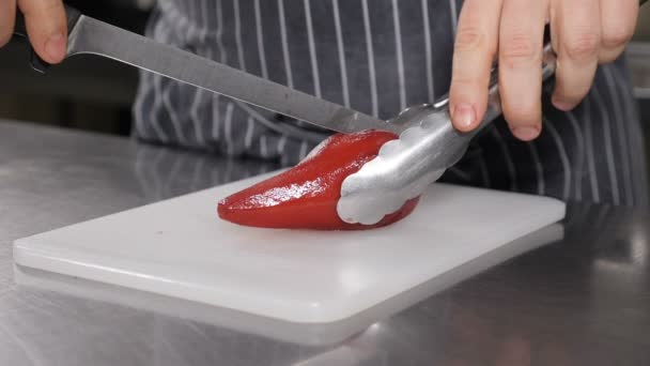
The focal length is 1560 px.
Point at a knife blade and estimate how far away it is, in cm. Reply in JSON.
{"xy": [207, 73], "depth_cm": 77.3}
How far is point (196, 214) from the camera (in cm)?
81.4
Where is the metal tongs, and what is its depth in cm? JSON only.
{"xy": [416, 155], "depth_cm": 77.6}
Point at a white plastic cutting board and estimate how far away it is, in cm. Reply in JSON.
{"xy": [283, 254], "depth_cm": 74.3}
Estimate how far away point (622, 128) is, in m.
0.999
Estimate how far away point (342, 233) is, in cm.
78.0
